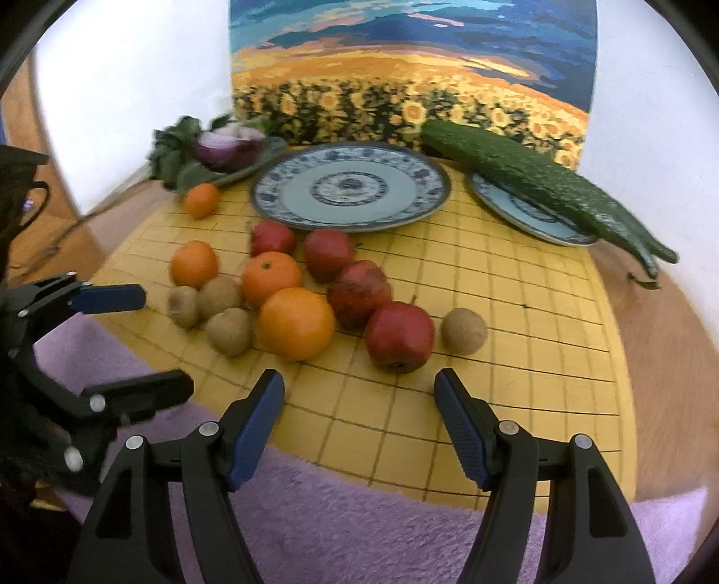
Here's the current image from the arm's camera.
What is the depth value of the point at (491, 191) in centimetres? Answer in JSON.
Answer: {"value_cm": 23.5}
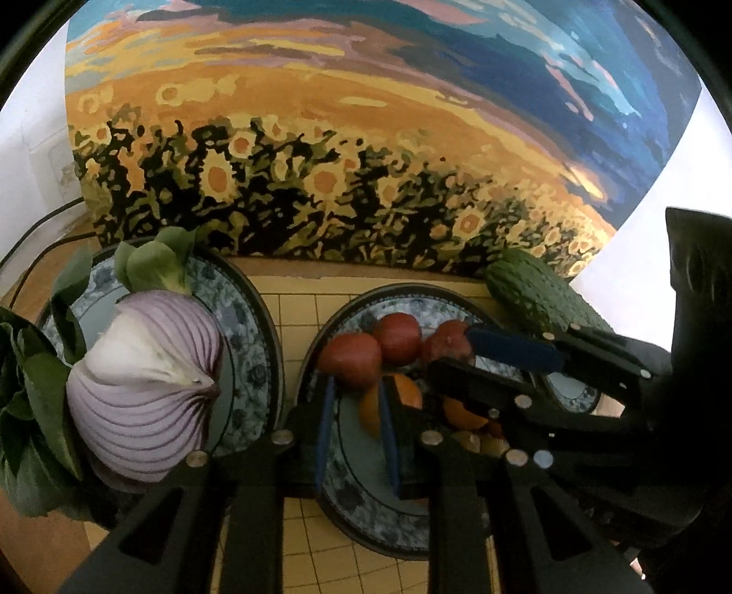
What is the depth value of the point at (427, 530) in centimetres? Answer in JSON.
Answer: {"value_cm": 12.0}
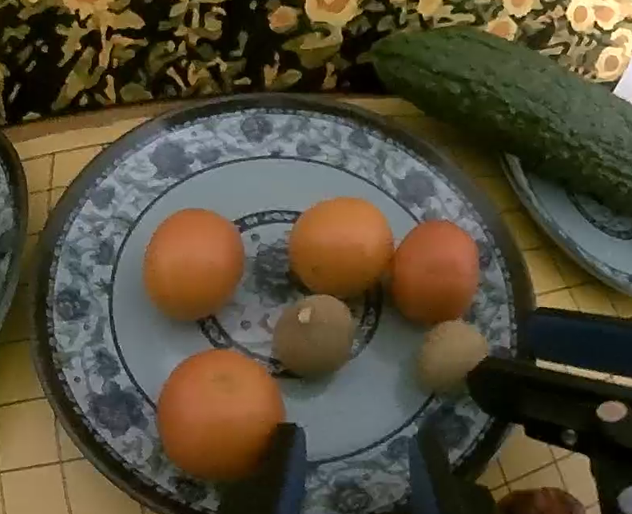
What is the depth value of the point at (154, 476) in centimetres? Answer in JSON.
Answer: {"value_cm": 11.9}
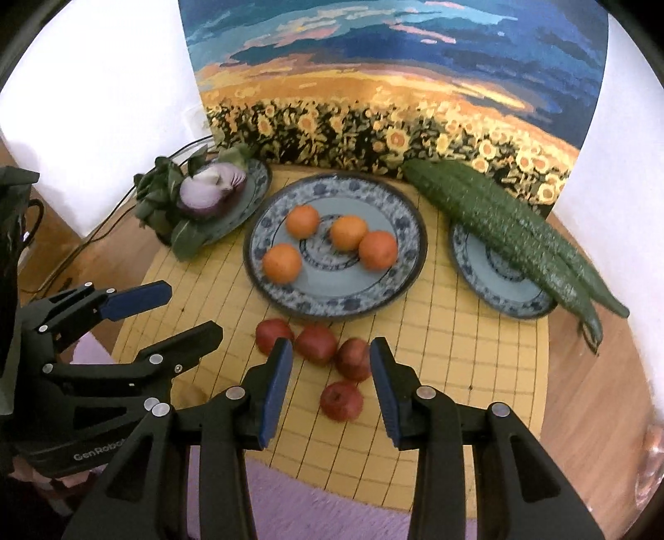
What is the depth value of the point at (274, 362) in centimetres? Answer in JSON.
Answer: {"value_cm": 9.5}
